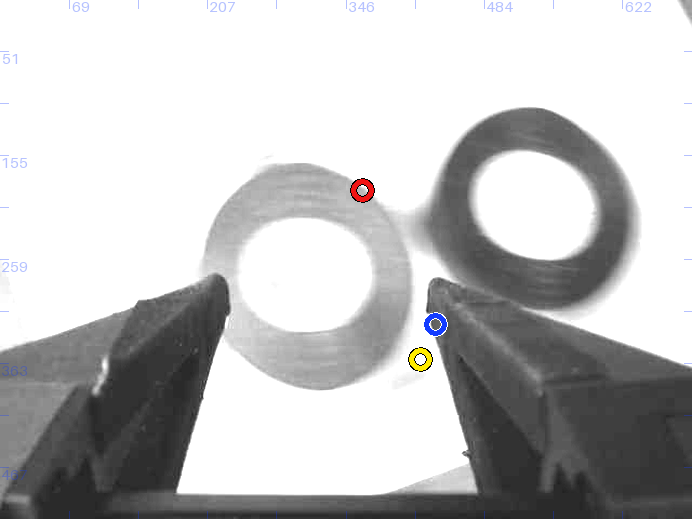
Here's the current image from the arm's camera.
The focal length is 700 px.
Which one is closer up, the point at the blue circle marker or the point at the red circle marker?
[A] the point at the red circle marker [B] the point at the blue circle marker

B

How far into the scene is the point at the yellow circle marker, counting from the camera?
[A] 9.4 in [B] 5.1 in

A

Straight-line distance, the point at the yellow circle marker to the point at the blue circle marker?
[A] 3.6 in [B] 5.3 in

A

